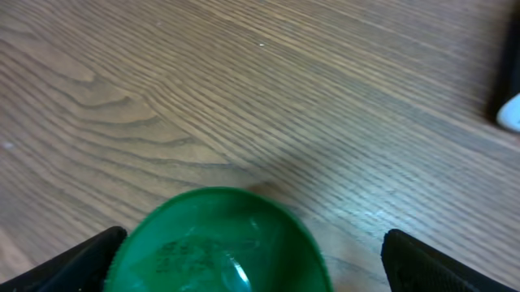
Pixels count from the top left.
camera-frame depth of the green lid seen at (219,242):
7.6cm
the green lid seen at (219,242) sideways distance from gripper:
left by 1.1cm
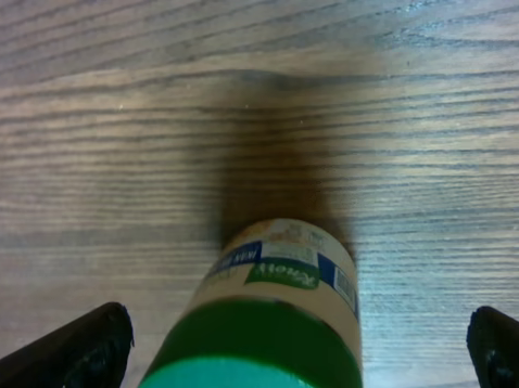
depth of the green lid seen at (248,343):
8.9cm
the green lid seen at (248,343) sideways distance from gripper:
left by 1.3cm
